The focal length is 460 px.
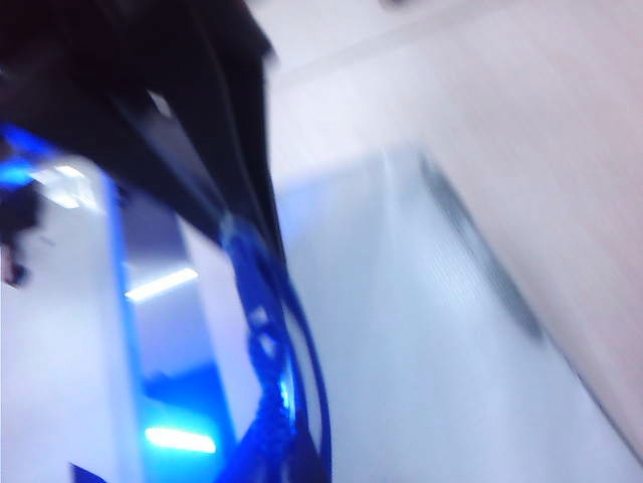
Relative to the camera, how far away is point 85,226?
409 mm

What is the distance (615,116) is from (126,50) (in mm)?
388

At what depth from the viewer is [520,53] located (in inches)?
16.20

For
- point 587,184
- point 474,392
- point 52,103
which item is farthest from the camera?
point 587,184

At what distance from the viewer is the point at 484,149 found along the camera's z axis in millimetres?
381

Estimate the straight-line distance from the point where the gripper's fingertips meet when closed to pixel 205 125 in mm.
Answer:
80

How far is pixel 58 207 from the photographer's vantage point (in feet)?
1.38

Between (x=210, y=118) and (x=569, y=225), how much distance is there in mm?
309

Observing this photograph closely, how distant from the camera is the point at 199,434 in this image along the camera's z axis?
330 millimetres

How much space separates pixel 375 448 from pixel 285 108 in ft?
0.98

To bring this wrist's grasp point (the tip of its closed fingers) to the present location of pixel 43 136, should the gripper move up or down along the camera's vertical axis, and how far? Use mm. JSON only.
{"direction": "up", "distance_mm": 66}

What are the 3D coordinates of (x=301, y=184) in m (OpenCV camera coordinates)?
(-0.022, -0.048, 0.394)

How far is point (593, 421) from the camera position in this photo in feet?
0.97

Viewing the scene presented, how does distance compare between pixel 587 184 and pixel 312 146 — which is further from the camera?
pixel 312 146

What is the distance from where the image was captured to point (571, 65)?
0.40m

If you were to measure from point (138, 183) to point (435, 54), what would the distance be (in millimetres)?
365

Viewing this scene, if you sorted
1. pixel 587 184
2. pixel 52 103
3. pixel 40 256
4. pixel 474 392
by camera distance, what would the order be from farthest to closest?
pixel 40 256
pixel 587 184
pixel 474 392
pixel 52 103

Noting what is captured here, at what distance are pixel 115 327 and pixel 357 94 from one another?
0.950 ft

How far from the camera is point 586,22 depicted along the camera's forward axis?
1.358ft

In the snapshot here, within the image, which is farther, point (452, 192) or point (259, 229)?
point (452, 192)

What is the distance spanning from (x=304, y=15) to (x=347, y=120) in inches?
5.42

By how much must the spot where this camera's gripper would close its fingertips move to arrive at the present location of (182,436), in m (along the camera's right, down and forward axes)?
(-0.096, 0.104, 0.236)

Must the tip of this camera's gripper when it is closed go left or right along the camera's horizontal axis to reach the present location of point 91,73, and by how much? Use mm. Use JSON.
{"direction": "left", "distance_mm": 56}

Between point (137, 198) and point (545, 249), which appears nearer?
point (545, 249)

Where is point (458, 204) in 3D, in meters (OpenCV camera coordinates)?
(0.105, -0.028, 0.366)

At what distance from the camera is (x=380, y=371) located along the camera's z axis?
32.7 centimetres

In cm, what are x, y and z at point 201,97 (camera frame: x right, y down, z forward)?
(-3.4, -3.9, 12.5)
